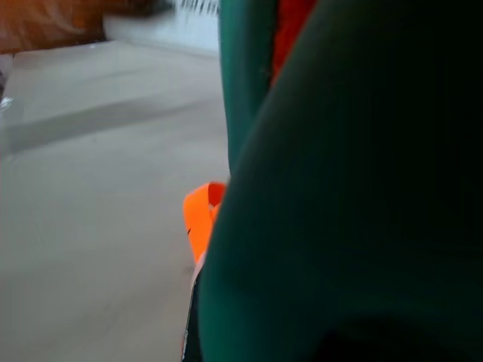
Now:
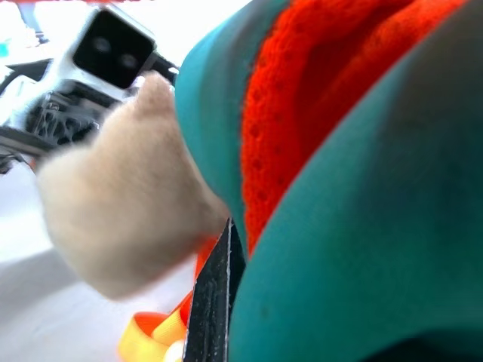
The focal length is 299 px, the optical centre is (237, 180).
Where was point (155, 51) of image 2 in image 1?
out of view
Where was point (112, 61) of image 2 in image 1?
out of view
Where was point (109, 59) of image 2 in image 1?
out of view
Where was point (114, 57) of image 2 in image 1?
out of view
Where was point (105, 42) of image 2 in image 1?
out of view
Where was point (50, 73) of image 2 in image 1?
out of view
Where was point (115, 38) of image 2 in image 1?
out of view
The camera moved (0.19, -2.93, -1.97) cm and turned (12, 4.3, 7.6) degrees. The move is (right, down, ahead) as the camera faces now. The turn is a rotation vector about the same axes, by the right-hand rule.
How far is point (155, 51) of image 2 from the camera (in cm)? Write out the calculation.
Match in image 1: out of view, so can't triangulate
Depth ≈ 19.4 cm
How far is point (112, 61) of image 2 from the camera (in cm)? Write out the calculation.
Match in image 1: out of view, so can't triangulate
Depth ≈ 18.5 cm
